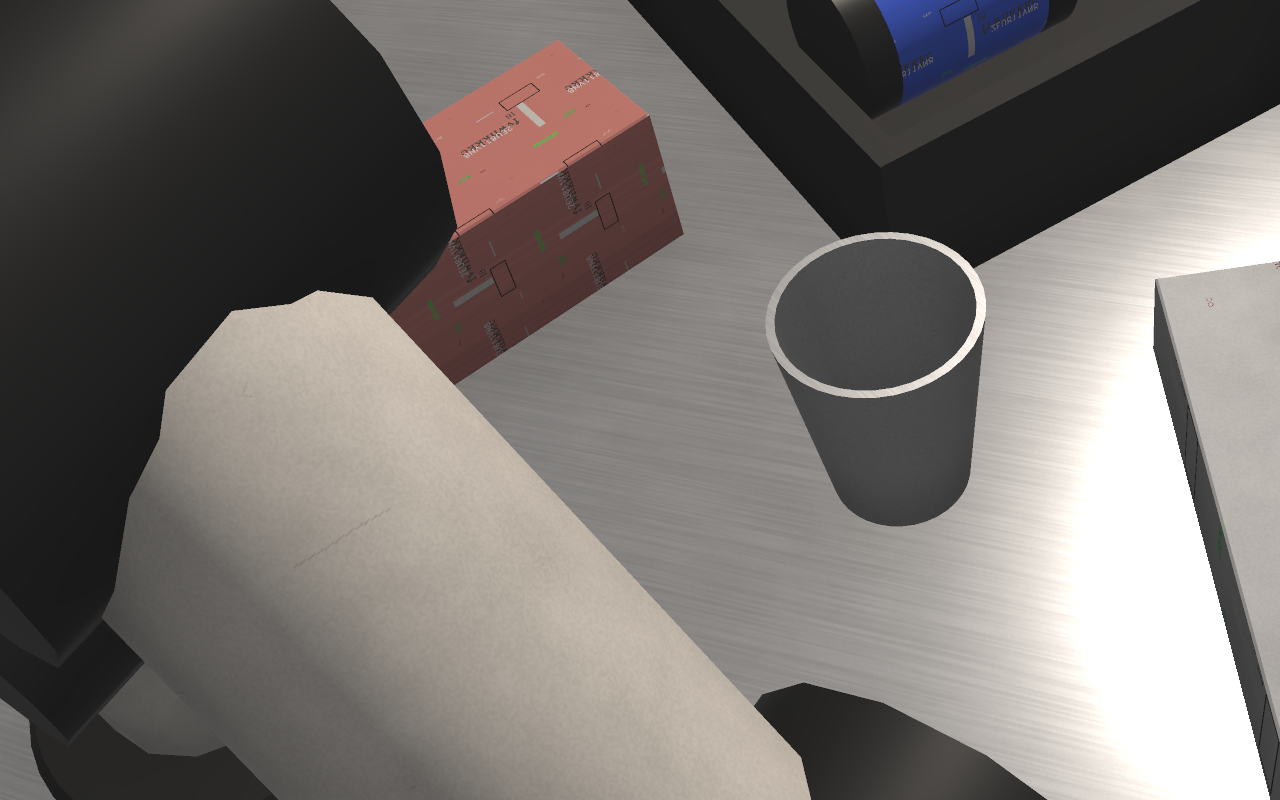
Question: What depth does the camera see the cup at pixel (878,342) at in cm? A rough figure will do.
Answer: ~58 cm

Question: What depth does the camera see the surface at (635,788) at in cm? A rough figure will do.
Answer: ~30 cm

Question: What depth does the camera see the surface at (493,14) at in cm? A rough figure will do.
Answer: ~82 cm

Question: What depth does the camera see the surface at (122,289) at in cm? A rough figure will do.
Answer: ~27 cm

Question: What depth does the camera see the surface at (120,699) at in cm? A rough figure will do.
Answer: ~51 cm

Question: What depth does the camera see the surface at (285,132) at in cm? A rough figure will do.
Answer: ~29 cm

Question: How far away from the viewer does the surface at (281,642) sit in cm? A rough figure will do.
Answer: ~29 cm

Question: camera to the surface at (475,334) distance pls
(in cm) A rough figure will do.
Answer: ~65 cm

